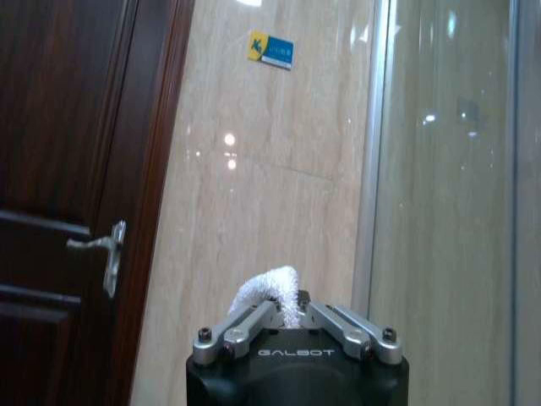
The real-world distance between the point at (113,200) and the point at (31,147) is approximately 22 centimeters.
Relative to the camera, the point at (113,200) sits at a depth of 71 centimeters.
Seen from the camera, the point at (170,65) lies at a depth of 67 centimeters.
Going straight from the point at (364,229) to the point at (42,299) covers 78 centimeters.
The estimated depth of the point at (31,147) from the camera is 69 centimeters.
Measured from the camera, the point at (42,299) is 65 centimeters away.
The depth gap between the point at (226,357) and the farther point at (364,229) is 53 centimeters.
